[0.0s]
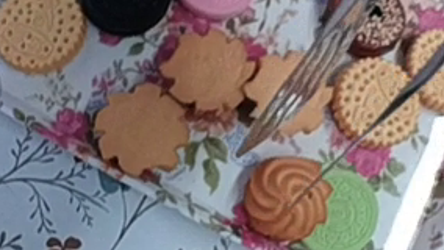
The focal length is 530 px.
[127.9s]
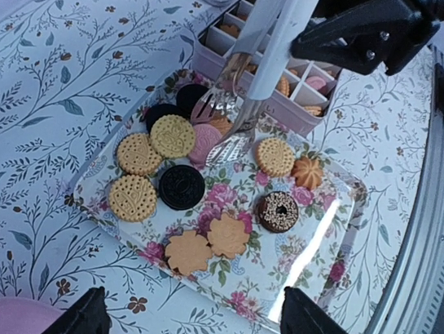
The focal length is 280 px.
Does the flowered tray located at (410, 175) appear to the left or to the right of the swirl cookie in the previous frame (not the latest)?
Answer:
right
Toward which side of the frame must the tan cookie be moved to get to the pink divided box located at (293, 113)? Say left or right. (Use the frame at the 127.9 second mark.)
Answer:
right
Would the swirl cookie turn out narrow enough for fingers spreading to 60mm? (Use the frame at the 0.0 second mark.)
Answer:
Yes
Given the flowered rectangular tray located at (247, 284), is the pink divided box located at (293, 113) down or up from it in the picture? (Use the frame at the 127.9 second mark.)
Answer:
up
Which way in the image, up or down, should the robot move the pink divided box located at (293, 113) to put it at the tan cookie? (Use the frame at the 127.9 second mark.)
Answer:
down
